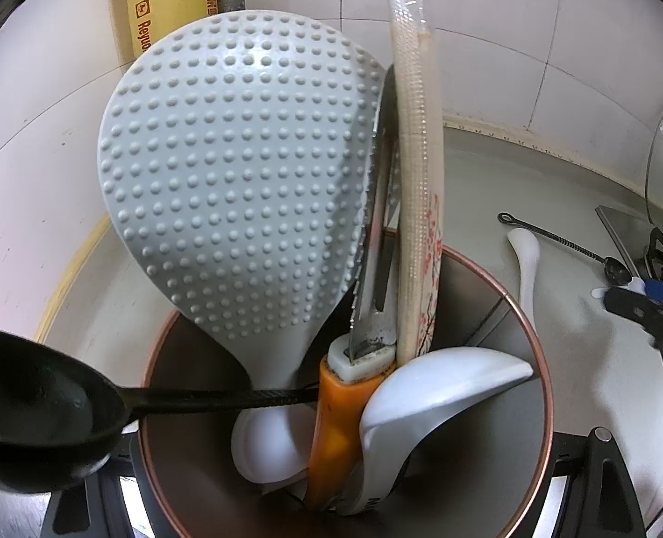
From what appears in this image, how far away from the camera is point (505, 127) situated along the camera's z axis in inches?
15.38

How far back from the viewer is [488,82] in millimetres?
342

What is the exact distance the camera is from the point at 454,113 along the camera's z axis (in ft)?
1.32

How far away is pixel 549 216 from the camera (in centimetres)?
39.6

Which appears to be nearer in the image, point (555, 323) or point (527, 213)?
point (555, 323)

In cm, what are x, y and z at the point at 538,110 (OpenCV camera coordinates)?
(34.8, -28.1, 34.4)

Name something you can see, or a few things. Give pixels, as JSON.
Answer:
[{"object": "white ceramic spoon", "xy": [435, 394]}, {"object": "red cup", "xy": [545, 386]}, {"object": "grey dimpled rice paddle", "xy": [239, 190]}, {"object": "black spoon", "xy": [29, 418]}, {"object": "orange-handled knife", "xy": [337, 408]}]

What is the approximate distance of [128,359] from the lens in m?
0.24

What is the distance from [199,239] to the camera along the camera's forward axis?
0.07 m

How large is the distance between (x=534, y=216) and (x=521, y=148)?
13.2 cm

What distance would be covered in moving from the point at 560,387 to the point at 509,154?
402 mm

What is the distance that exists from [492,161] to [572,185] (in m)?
0.20

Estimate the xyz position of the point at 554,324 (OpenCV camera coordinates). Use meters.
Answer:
(0.277, 0.064, 0.275)

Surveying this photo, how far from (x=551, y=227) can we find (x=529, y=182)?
3.94 inches

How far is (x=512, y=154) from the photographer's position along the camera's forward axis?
0.42m

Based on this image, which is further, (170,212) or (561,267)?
(561,267)

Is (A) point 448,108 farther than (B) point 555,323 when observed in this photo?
Yes

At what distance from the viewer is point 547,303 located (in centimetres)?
29.6
